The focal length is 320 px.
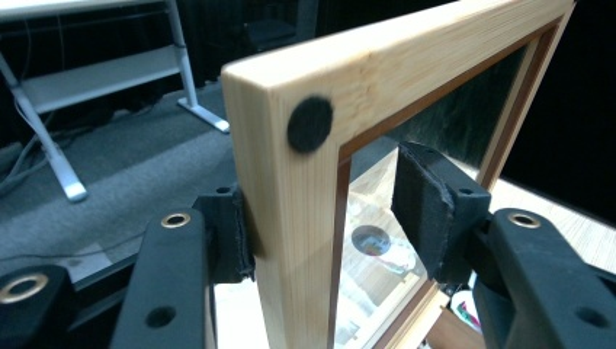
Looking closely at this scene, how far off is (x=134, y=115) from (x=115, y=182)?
2.046 ft

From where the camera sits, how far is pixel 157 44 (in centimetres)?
181.3

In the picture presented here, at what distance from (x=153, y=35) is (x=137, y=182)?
2.918 ft

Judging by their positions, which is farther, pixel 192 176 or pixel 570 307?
pixel 192 176

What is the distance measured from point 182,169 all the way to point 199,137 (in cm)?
28.0

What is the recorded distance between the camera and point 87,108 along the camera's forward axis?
1.75 meters

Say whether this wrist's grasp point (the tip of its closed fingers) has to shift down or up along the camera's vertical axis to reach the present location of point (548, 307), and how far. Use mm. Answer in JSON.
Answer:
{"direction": "down", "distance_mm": 19}

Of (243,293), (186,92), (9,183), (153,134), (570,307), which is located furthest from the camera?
(186,92)

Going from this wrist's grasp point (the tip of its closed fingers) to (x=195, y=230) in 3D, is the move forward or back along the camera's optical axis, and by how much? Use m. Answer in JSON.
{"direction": "back", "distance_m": 0.040}

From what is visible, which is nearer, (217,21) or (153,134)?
(153,134)

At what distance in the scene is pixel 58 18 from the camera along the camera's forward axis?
1.46 metres

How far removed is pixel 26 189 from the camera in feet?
4.54

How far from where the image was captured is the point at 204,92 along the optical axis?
216.0cm

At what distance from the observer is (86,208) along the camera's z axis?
51.68 inches

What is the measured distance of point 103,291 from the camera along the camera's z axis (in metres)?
0.07

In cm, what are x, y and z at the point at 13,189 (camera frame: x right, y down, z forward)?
(-129.6, 6.6, 137.9)

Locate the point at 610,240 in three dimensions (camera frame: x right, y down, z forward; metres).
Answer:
(0.404, 0.088, 0.418)

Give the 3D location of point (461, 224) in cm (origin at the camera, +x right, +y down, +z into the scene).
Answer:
(3.8, 1.2, 7.8)

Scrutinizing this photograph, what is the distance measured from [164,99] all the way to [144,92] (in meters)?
0.13

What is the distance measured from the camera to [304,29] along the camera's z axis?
1308mm

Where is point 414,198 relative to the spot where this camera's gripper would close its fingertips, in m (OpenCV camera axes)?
(0.023, 0.005, -0.015)

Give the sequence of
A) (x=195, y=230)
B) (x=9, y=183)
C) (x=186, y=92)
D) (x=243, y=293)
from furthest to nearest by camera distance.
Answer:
1. (x=186, y=92)
2. (x=9, y=183)
3. (x=243, y=293)
4. (x=195, y=230)

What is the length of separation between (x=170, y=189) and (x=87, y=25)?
944 mm

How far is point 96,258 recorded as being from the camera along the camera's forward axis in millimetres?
1133

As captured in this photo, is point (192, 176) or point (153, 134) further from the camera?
point (153, 134)

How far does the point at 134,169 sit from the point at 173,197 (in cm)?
30.6

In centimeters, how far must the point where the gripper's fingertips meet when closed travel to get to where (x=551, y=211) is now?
48.7
